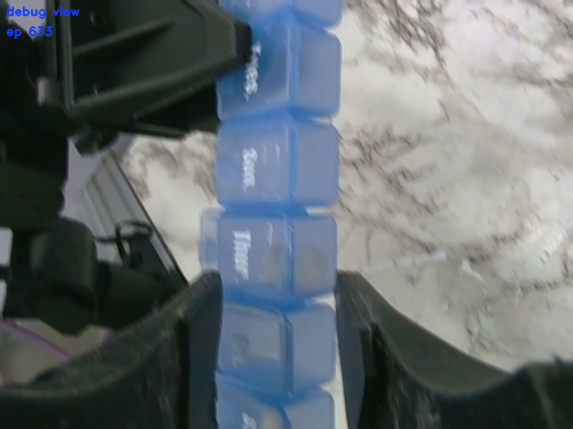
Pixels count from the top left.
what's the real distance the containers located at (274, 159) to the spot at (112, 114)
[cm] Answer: 8.5 centimetres
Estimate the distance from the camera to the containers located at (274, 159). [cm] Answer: 13.8 centimetres
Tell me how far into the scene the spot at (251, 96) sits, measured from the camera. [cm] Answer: 14.5 centimetres
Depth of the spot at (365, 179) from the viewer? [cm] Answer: 36.3 centimetres
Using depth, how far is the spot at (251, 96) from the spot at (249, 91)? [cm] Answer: 0.2 centimetres
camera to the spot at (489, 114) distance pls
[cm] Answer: 31.1 centimetres
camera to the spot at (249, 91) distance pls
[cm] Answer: 14.6 centimetres
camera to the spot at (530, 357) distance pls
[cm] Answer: 24.8 centimetres
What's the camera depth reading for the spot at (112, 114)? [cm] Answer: 18.8 centimetres
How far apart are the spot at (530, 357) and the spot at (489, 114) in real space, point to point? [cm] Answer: 15.5 centimetres
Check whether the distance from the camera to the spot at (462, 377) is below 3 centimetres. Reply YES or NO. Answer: NO
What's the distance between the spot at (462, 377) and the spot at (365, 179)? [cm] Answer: 30.1 centimetres
